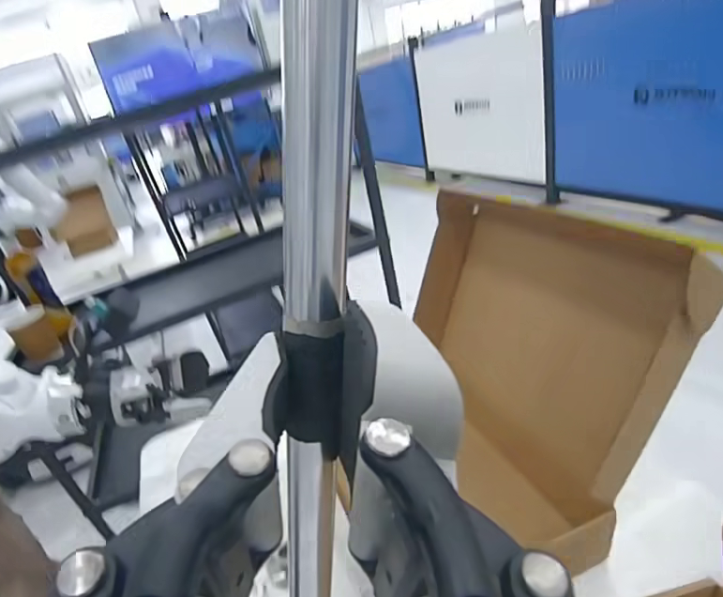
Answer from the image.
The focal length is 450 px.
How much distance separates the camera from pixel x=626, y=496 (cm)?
Depth: 46.5cm.
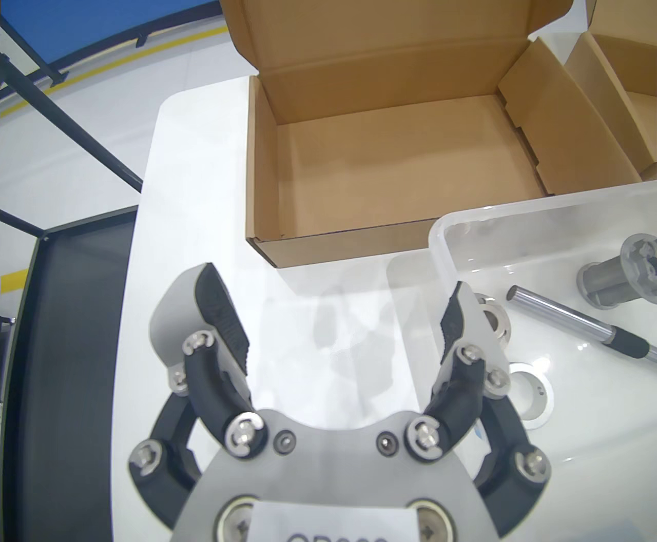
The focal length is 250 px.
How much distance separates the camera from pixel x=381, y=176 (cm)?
Depth: 27.4cm.
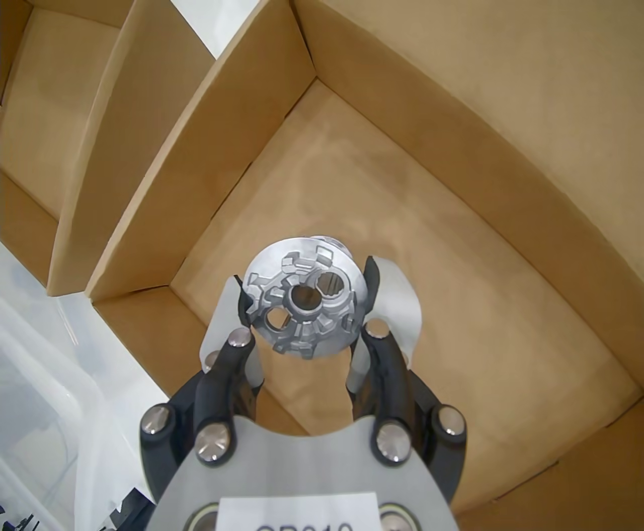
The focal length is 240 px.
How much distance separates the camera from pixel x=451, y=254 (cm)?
Depth: 16.3cm.
